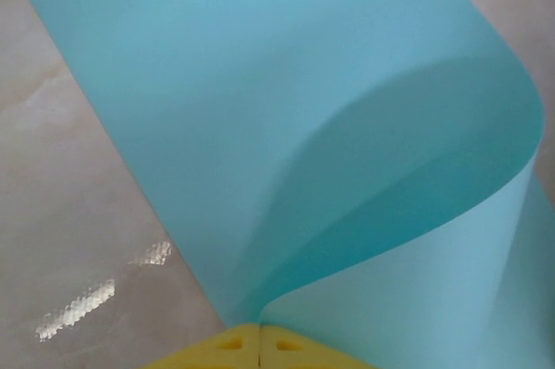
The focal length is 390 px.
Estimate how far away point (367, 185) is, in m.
0.102
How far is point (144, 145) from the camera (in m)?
0.097
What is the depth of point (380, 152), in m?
0.102
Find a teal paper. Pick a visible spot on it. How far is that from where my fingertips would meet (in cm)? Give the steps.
Where the fingertips would meet: pixel (260, 345), depth ≈ 9.4 cm
Teal paper: pixel (324, 123), depth ≈ 10.0 cm
Forward = object depth − fingertip depth = 10.0 − 9.4 = 0.6 cm
Right of the fingertips ≈ 1.6 cm
Down from the fingertips ≈ -5.4 cm
Total distance = √(forward² + right² + down²) = √(0.6² + 1.6² + (-5.4)²) = 5.7 cm
